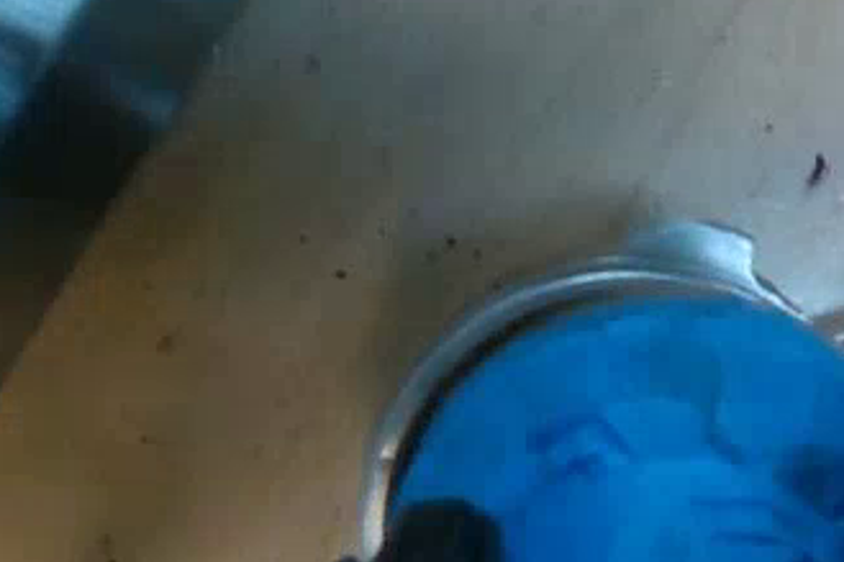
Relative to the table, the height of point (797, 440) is 9cm.
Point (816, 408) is 9cm above the table.
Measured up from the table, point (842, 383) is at 8cm.
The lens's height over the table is 21cm.
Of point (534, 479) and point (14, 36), point (14, 36) is lower.
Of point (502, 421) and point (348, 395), point (348, 395) is lower.
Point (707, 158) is 0cm above the table.
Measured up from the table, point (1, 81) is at 5cm.
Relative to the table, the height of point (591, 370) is 8cm.
